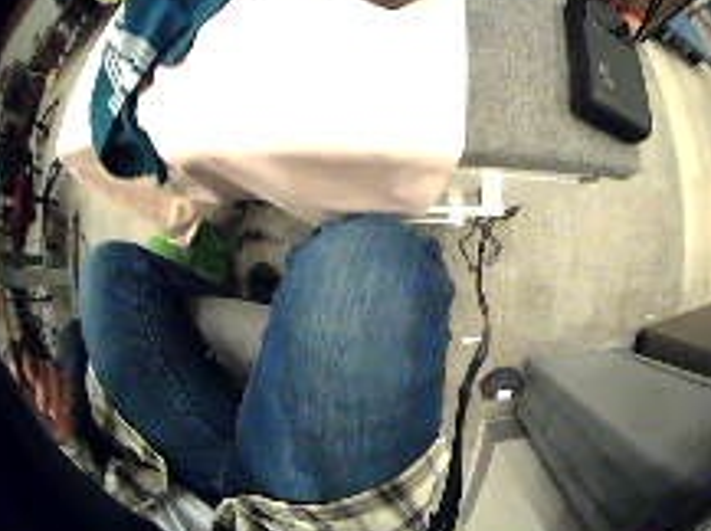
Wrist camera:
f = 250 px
Tell which is farther away: the spot at (x=516, y=296) or the spot at (x=257, y=50). Tell me briefly.
Answer:
Looks like the spot at (x=516, y=296).
Report the depth difference of the spot at (x=306, y=231) with respect to the spot at (x=421, y=96). Tell me briefly.
Answer:
Estimated 62cm.
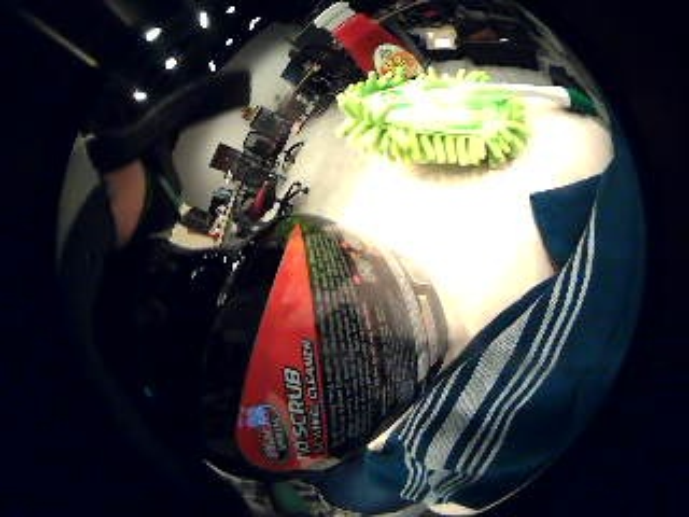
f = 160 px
Report the depth difference of the spot at (x=390, y=229) with respect to the spot at (x=474, y=188). Tell me briefly.
Answer:
Estimated 6cm.
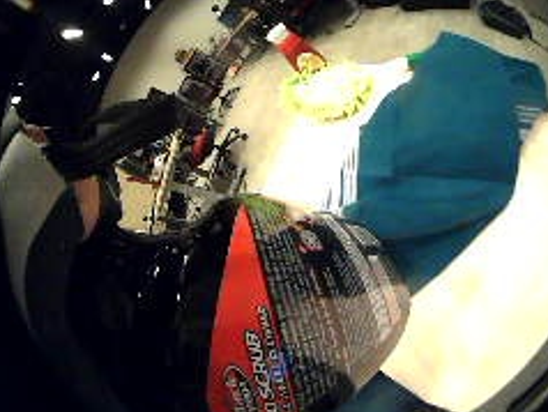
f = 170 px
Report the depth difference of the spot at (x=348, y=100) with respect to the spot at (x=438, y=270). Tell me briefly.
Answer:
Estimated 11cm.
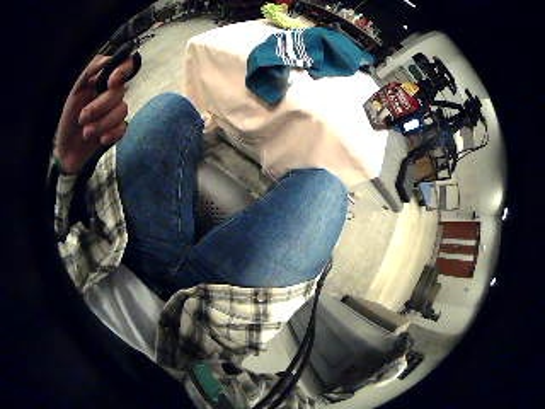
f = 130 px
Report the depth difference of the spot at (x=263, y=118) with respect to the spot at (x=293, y=120). Tell me briefly.
Answer:
Estimated 4cm.
